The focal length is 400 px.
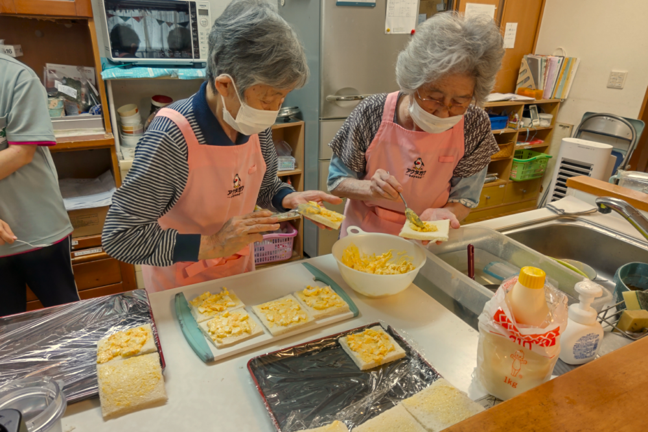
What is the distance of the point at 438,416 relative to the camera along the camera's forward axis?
86 cm

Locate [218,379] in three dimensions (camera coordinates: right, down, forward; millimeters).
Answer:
(-257, 396, 966)

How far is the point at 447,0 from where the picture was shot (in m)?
3.76

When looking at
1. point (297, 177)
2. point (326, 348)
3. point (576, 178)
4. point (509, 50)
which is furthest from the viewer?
point (509, 50)

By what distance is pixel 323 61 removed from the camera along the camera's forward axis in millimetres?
2926

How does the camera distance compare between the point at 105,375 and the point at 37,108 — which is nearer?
the point at 105,375

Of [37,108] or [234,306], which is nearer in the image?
[234,306]

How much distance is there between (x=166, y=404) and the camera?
0.90 meters

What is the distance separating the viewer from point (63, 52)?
2695 mm

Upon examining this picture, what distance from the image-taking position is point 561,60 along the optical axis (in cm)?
410

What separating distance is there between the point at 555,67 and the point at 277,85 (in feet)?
13.4

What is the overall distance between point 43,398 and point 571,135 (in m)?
4.97

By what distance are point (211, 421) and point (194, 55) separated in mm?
2510

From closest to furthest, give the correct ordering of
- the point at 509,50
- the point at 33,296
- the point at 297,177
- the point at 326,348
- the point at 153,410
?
the point at 153,410, the point at 326,348, the point at 33,296, the point at 297,177, the point at 509,50

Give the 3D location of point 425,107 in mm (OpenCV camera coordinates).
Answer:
(383, -410, 1502)

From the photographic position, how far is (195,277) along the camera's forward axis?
1414 mm

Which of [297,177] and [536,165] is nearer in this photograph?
[297,177]

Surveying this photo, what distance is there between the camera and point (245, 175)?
143 cm

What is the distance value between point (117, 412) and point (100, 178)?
2403 mm

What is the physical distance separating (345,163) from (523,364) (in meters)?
1.11

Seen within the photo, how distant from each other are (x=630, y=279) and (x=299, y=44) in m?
1.32

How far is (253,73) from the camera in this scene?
3.69ft

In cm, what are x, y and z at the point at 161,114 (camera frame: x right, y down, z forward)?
(-50, -31, 122)
